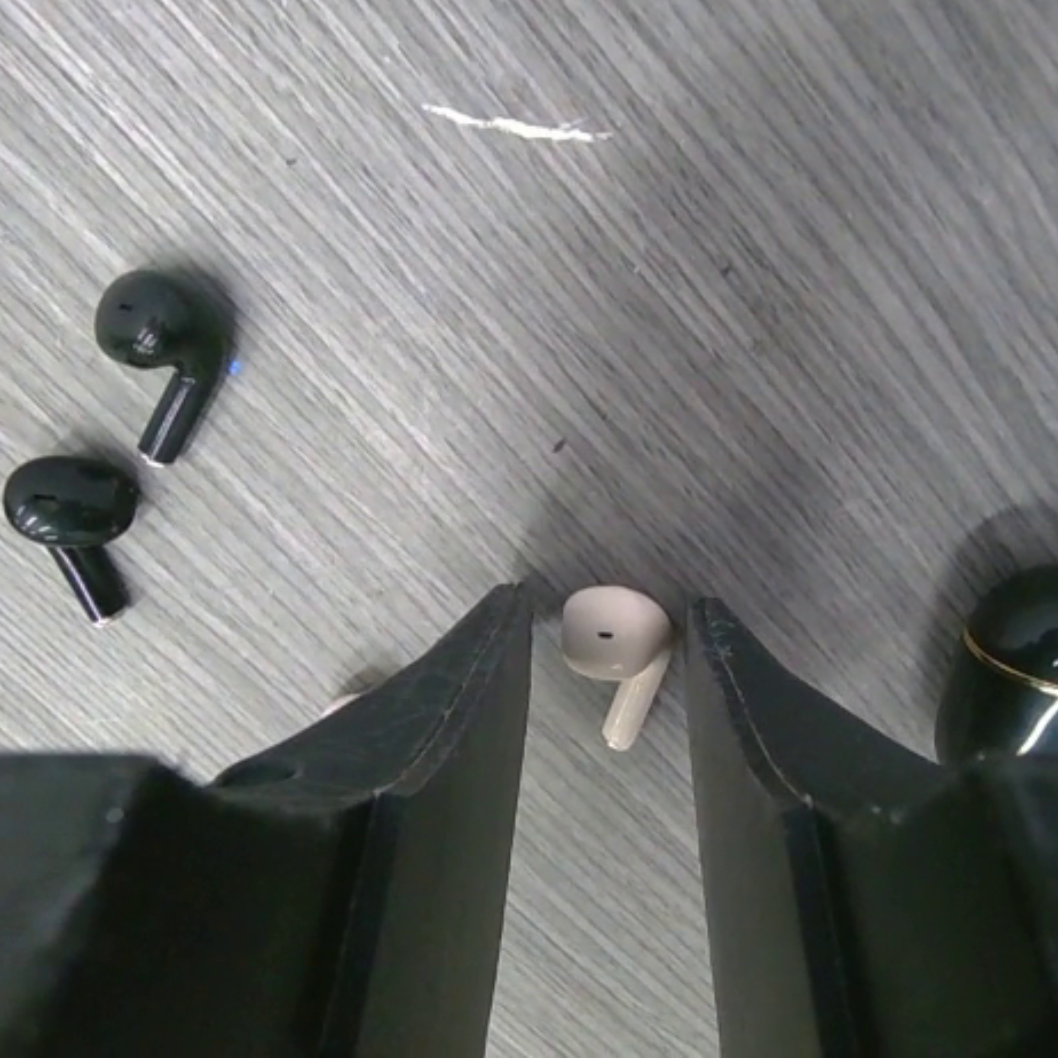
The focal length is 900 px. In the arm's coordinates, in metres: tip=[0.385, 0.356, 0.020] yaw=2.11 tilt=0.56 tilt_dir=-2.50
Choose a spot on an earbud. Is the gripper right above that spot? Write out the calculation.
Earbud: pixel (69, 507)
Where the gripper would land: (602, 615)
Error right in the image ≈ -0.083 m
Error up in the image ≈ 0.018 m
Image right, in the arm's axes = (cos(yaw), sin(yaw)) = (cos(2.11), sin(2.11)) = (-0.513, 0.858)
Image up, in the arm's axes = (-sin(yaw), cos(yaw)) = (-0.858, -0.513)
Move = error right × image right + error up × image up = -0.083 × (-0.513, 0.858) + 0.018 × (-0.858, -0.513) = (0.027, -0.080) m
Goal = tip + move = (0.385, 0.356) + (0.027, -0.080) = (0.412, 0.276) m
Length of the move = √(0.027² + (-0.080)²) = 0.084 m
Lined up (within 0.02 m)? 0.084 ≥ 0.02, so no
